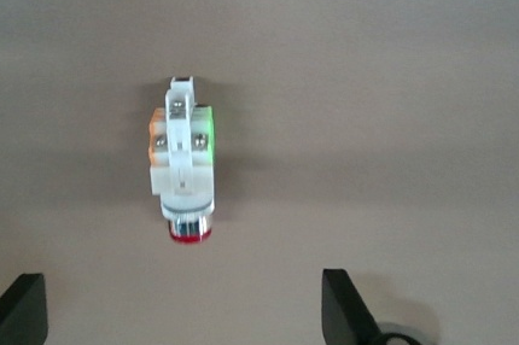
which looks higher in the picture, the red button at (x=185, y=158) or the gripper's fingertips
the red button at (x=185, y=158)
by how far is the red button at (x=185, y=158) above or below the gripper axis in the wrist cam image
3 centimetres up
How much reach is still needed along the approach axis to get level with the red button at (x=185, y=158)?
6 centimetres
